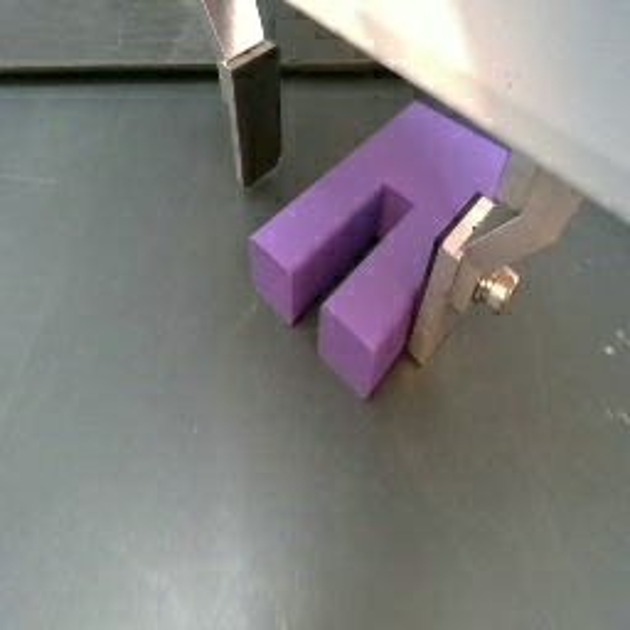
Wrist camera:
How do point x=488, y=422 and point x=139, y=166 compare, which is closer to the camera?
(A) point x=139, y=166
(B) point x=488, y=422
B
Point x=166, y=559 nearer to the lens than point x=535, y=308?
(A) Yes
(B) No
A
Point x=488, y=422 to point x=412, y=271, how far?
(A) 0.042 meters
(B) 0.078 meters
A
How far off is point x=414, y=510 from whoever took this picture?
(A) 0.105 meters
(B) 0.058 meters
A
Where along the depth axis is point x=412, y=271, counting from the camera?
(A) 0.067 meters
(B) 0.236 meters
(C) 0.035 meters
(D) 0.125 meters
D
From the viewpoint of this shot, is point x=296, y=559 under 0.05 meters away?
(A) Yes
(B) No
B
Next, the distance between point x=535, y=308 and point x=414, y=510.
(A) 0.127 meters
(B) 0.078 meters
B
